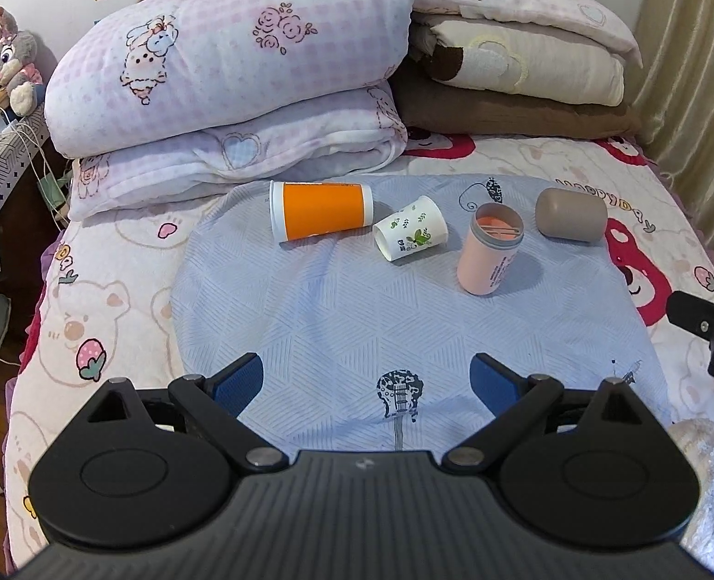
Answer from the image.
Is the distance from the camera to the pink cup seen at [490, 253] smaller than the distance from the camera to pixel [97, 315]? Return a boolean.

true

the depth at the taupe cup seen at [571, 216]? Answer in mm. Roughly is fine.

421 millimetres

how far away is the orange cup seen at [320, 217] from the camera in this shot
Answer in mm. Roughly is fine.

439 millimetres

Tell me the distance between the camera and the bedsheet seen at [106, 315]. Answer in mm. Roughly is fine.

432 millimetres

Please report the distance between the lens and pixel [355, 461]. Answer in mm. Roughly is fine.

62 millimetres

